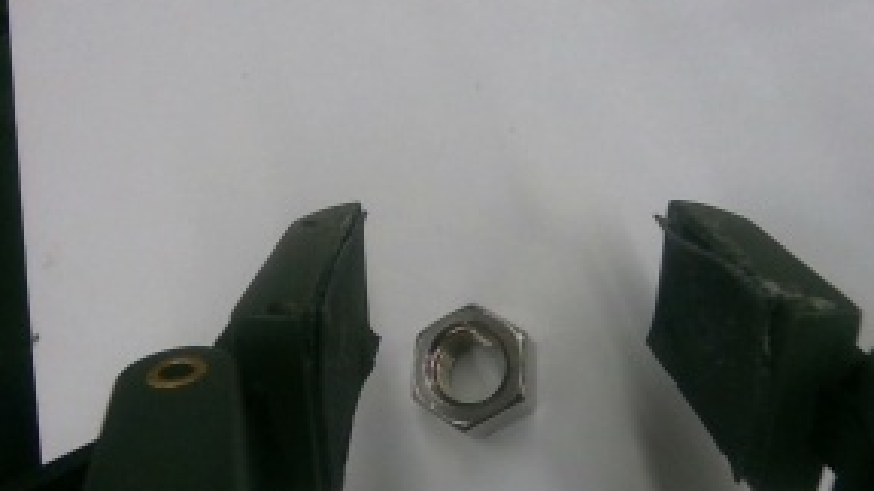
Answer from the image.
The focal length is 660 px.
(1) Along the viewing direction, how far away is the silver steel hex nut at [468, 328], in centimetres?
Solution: About 11.8 centimetres
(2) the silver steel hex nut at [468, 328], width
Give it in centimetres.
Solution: About 2.0 centimetres
